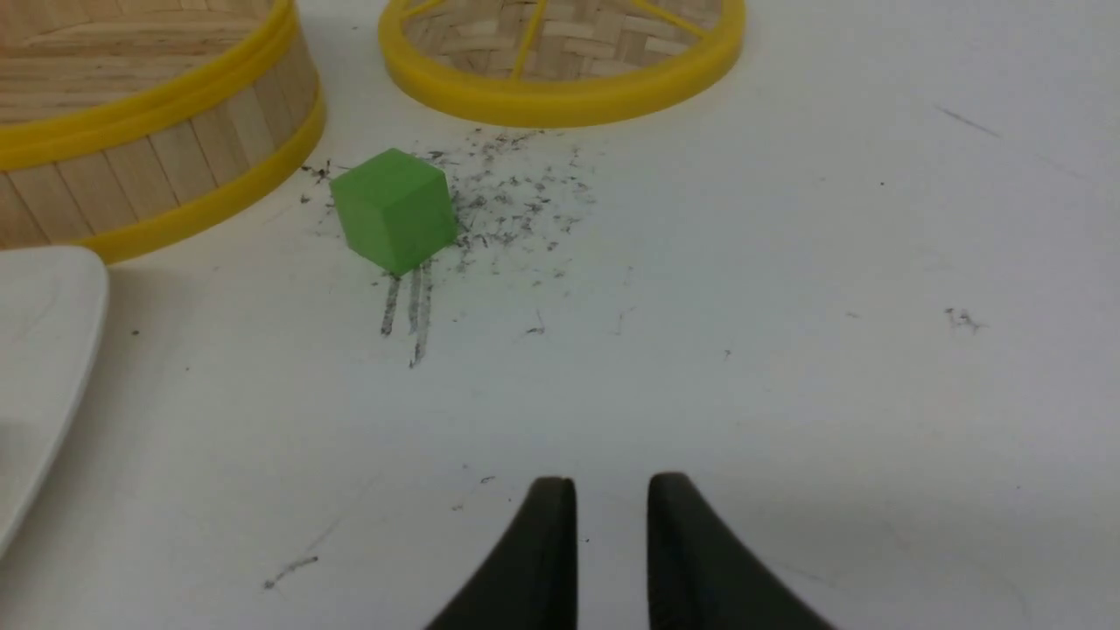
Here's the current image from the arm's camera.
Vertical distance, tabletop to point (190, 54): 2.8 centimetres
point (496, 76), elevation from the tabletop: 2.0 centimetres
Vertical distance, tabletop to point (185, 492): 0.0 centimetres
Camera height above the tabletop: 20.8 centimetres
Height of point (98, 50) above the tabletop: 2.8 centimetres
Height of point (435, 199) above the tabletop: 2.6 centimetres
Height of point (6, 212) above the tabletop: 3.4 centimetres
